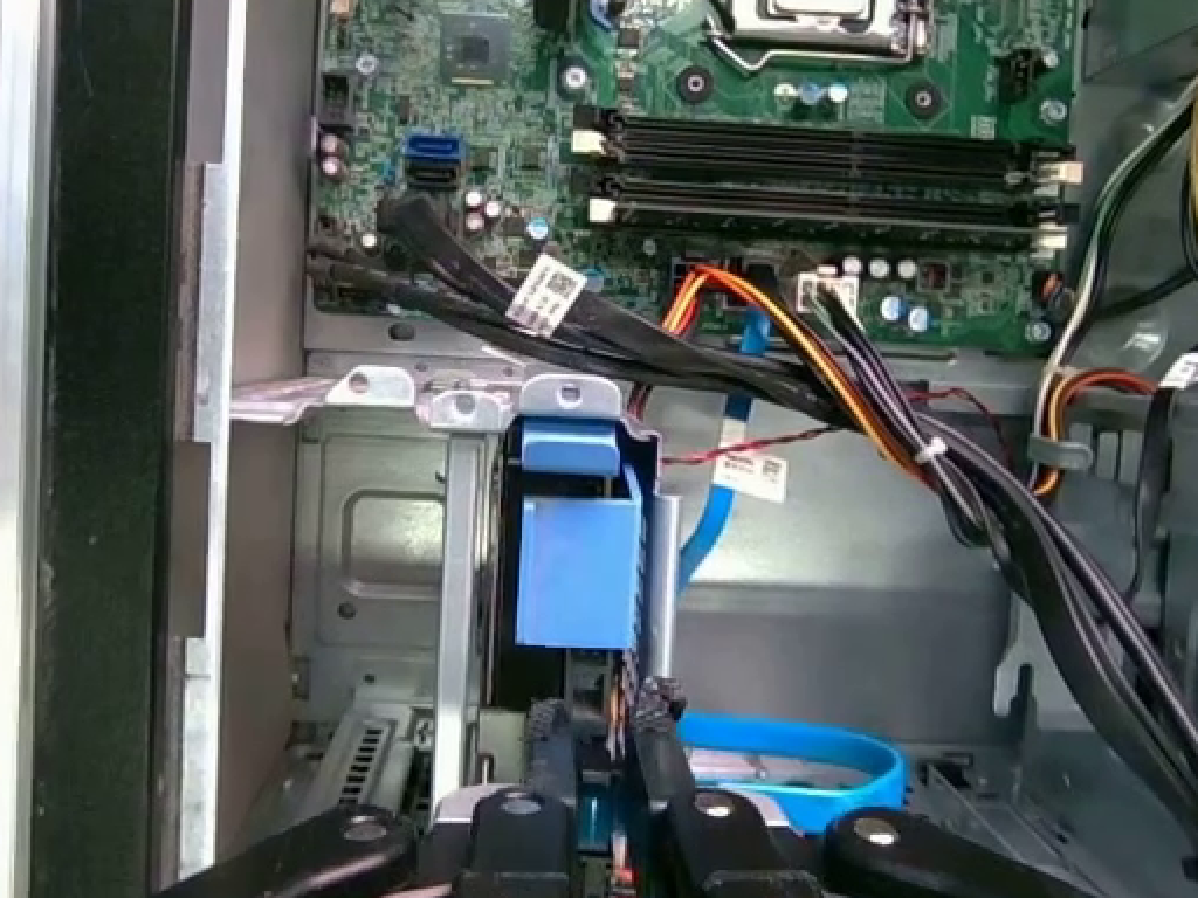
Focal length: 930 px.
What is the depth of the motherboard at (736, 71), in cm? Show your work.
Real size ≈ 24.2 cm
Endpoints: (324, 61), (1073, 80)
Size in the image = √((1073 − 324)² + (80 − 61)²) = 749 px
Distance from the camera = focal length × real size ÷ size in the image = 930 × 24.2 ÷ 749 = 30.0 cm
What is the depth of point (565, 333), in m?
0.234
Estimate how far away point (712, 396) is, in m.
0.267
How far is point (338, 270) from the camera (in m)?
0.255
